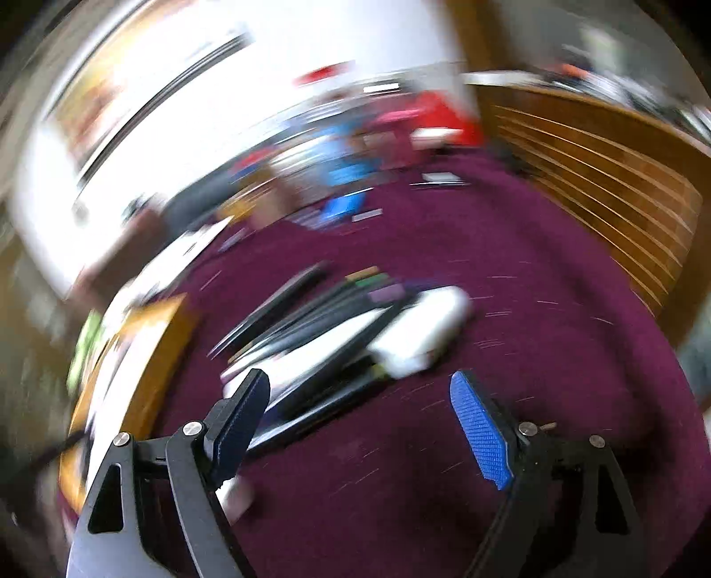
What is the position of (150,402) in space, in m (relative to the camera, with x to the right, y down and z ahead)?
(-0.237, 0.116, 0.232)

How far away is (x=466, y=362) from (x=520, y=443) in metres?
0.119

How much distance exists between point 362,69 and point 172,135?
1.316 meters

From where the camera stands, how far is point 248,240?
475 mm

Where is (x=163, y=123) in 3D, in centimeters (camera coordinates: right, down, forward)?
(-131.7, -121.0, 120.8)

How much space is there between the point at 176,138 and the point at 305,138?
1.587 metres

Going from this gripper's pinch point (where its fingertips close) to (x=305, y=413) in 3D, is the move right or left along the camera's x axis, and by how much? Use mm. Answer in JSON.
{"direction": "left", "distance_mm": 37}

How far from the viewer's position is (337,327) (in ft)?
0.687

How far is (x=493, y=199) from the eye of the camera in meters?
0.295

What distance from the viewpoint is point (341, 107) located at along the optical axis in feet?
1.137

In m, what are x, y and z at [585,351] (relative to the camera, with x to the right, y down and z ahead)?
(0.163, 0.035, 0.142)

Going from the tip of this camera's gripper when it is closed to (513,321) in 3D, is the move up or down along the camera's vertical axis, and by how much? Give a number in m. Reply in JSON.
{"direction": "up", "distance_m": 0.021}

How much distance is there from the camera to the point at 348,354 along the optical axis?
184mm

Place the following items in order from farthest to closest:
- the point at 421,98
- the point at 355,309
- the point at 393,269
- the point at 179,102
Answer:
the point at 179,102 → the point at 421,98 → the point at 393,269 → the point at 355,309

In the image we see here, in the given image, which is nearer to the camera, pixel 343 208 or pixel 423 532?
pixel 423 532

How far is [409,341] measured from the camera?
0.172 meters

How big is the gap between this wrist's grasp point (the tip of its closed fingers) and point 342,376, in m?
0.058

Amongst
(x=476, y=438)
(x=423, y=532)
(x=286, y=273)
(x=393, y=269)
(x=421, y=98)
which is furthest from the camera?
(x=421, y=98)

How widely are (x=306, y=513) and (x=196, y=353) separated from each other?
9.44 inches

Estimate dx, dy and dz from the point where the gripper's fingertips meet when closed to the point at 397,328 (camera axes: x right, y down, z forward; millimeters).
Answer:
(26, -19, 52)

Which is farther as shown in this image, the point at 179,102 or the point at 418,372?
the point at 179,102

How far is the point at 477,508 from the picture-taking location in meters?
0.108

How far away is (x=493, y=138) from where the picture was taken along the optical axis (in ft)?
3.622

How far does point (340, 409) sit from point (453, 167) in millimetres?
385

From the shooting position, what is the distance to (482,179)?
1.066 feet

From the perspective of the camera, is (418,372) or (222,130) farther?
(222,130)

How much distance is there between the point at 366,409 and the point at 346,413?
0.049 ft
